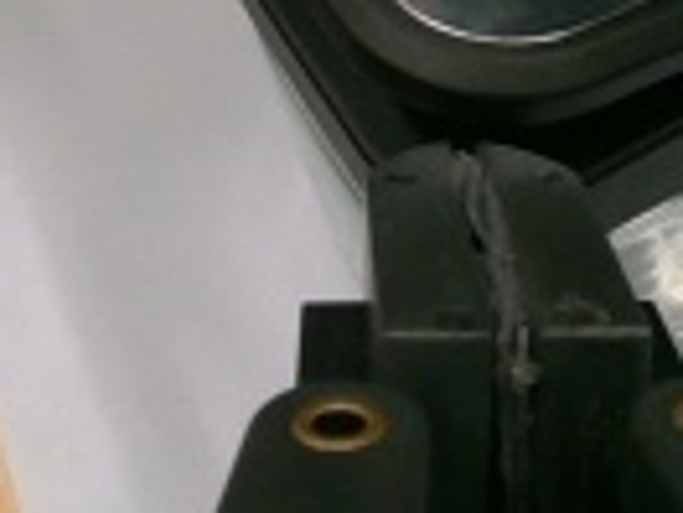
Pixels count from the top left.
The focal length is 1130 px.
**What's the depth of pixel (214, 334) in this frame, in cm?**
~19.9 centimeters

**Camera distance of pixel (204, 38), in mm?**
~229 millimeters

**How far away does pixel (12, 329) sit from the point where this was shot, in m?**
~0.205 meters

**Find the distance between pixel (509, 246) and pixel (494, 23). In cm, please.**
~3.4 centimeters

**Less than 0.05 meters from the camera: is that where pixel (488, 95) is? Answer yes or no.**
No

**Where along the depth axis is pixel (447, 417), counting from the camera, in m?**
~0.078 meters

